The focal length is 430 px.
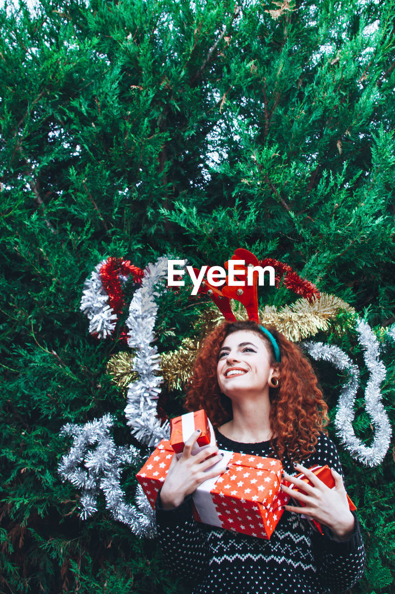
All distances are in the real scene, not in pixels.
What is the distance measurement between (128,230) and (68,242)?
293mm

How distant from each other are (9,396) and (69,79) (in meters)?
1.57

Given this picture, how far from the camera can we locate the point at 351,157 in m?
2.30

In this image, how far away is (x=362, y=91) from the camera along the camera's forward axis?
227 centimetres

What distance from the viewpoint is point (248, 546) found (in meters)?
1.56

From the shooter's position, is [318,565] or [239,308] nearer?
[318,565]

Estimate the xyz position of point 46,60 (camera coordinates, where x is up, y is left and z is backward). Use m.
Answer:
(1.13, 0.72, -2.02)

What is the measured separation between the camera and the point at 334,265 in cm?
210

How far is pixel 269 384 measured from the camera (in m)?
1.73

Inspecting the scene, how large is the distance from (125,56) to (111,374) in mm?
1575

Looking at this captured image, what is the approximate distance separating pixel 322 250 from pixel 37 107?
158 cm

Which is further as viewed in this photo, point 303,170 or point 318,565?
point 303,170

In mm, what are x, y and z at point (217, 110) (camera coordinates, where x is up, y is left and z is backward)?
(1013, -108, -2286)

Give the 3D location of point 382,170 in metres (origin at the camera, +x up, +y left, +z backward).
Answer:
(0.62, -0.91, -2.05)

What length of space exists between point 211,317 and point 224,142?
99cm

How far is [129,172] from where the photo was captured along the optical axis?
215 cm

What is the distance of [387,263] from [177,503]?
158cm

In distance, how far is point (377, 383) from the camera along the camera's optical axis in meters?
1.87

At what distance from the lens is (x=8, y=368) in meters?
1.97

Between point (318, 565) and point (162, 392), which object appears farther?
point (162, 392)

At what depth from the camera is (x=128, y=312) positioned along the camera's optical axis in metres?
1.98
